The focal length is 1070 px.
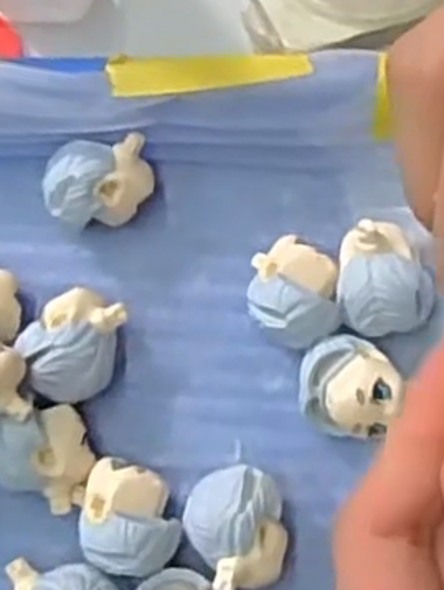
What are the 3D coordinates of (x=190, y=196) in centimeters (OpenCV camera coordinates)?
(-0.8, -2.7, 29.1)

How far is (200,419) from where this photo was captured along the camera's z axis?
0.281 metres

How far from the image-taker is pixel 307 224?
29.0 cm

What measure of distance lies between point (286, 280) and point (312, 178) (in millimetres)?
38

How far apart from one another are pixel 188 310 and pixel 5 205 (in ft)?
0.189

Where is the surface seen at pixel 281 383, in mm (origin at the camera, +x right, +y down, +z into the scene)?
(16, 23, 282)

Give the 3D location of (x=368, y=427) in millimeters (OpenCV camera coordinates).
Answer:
(35, 32, 258)

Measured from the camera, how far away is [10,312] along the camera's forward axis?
27.3 centimetres

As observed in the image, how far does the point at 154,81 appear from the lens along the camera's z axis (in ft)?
0.879

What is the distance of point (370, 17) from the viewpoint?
0.289 meters

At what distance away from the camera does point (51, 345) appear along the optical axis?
0.864 feet

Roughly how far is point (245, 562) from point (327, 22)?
5.67 inches

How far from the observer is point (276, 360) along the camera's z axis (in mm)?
283

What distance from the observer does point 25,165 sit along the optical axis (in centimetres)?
29.3

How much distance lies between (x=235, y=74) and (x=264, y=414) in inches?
3.44

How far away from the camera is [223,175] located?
29.1 centimetres
